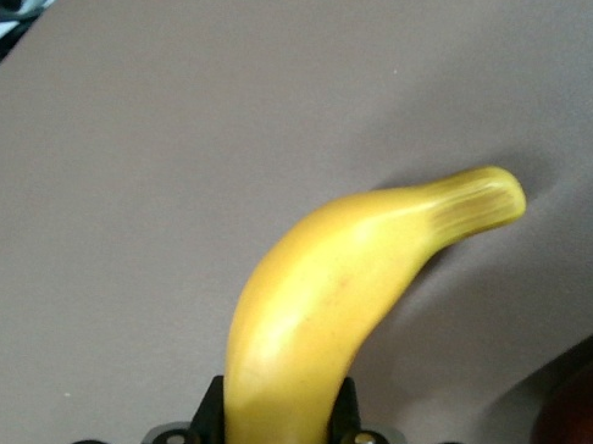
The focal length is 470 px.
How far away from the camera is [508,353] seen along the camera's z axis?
0.501 feet

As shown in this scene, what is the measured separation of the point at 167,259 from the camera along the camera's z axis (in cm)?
19.9

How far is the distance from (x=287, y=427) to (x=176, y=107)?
135mm

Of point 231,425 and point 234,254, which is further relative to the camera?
point 234,254

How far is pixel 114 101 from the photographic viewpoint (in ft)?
0.69

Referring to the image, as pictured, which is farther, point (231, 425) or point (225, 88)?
point (225, 88)

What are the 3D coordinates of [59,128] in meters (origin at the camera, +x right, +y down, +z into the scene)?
(-0.109, -0.043, 0.221)

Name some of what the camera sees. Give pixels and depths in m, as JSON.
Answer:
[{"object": "long yellow banana", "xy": [320, 311], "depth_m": 0.125}]

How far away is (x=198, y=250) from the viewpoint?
0.19 metres

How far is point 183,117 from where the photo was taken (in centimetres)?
19.8

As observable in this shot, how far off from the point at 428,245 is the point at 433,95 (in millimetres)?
60

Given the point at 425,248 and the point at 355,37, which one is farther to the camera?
the point at 355,37

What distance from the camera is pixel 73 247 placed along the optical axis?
0.711 feet

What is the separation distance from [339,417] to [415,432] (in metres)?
0.05

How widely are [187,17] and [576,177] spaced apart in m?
0.16

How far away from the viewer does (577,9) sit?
0.15 metres

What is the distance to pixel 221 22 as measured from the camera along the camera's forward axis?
0.633 ft

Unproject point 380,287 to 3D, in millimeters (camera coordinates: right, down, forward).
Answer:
(23, 18, 129)
